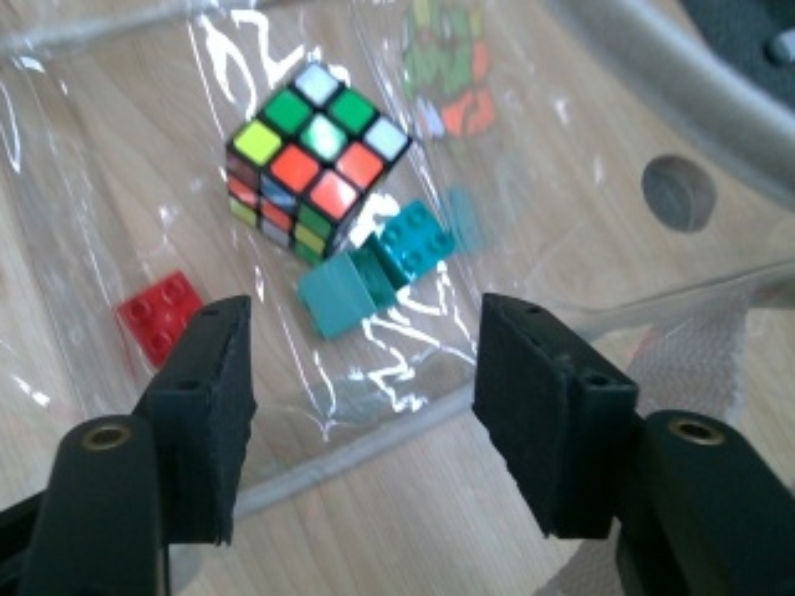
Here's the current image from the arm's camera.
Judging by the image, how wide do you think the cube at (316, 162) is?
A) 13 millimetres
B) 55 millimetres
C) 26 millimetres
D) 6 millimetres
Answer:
B
